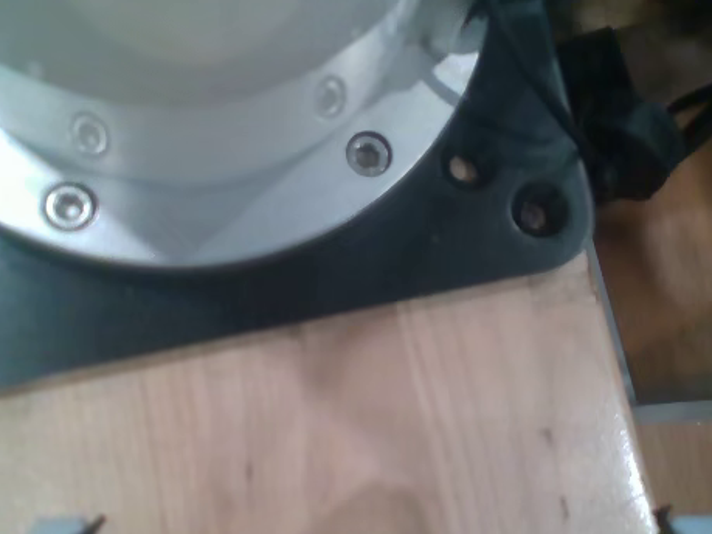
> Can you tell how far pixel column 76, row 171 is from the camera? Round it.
It's 17 cm away.
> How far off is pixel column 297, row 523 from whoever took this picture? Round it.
I'd estimate 18 cm.
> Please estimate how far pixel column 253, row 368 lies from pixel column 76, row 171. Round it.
roughly 5 cm
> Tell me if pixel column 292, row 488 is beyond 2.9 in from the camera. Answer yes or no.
yes
